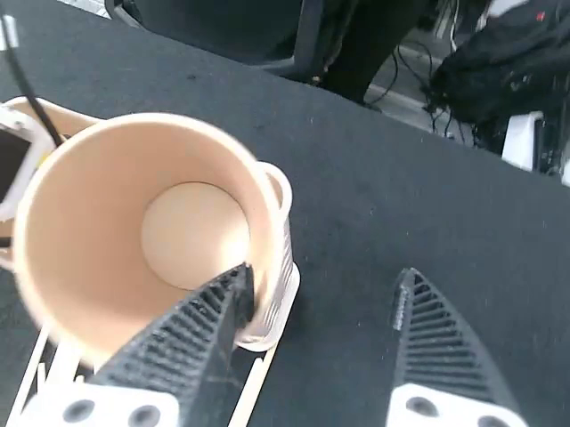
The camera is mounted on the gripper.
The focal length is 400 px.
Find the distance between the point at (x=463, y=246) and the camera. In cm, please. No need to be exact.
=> 34 cm.
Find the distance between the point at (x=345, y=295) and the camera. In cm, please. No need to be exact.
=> 32 cm.
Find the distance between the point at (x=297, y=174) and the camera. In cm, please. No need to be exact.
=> 36 cm.
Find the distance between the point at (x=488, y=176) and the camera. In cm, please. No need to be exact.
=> 37 cm.
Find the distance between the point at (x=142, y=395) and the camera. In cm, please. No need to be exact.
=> 8 cm.
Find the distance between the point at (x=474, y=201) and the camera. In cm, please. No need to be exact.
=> 36 cm.
